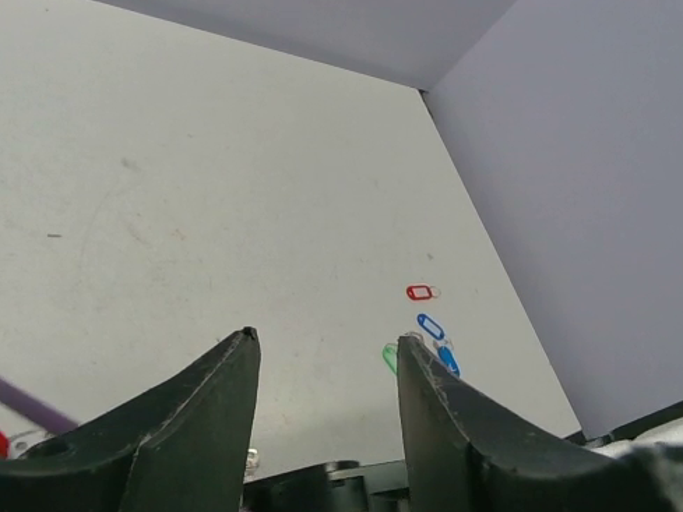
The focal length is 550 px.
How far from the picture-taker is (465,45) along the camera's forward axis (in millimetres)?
1078

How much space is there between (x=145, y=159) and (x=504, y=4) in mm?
731

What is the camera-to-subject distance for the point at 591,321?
0.894m

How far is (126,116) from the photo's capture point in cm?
64.5

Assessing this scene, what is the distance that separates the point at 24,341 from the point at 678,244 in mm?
837

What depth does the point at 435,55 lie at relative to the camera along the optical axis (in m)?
1.083

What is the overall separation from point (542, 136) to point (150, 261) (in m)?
0.713

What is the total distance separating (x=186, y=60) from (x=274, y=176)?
20.2 centimetres

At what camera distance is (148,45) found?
0.731 m

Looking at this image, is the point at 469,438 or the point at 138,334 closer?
the point at 469,438

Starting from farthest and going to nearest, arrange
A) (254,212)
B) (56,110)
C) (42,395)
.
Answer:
(254,212) > (56,110) > (42,395)

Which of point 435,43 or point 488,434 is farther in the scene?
point 435,43

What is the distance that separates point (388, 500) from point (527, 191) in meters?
0.844

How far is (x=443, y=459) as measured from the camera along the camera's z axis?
0.247 feet

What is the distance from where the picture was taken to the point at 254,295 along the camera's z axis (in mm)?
618

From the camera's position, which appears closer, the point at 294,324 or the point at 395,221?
the point at 294,324

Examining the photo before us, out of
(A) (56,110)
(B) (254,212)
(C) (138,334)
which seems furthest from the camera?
(B) (254,212)

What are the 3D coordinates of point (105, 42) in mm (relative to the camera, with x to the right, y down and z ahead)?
(-292, -264, 687)

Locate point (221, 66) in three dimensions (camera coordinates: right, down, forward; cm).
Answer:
(-17.1, -27.0, 79.3)

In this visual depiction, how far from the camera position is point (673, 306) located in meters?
0.799

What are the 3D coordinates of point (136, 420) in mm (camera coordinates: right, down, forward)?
(-33, 26, 86)

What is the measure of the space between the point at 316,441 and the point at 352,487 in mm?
350

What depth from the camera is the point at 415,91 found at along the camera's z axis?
3.644 ft
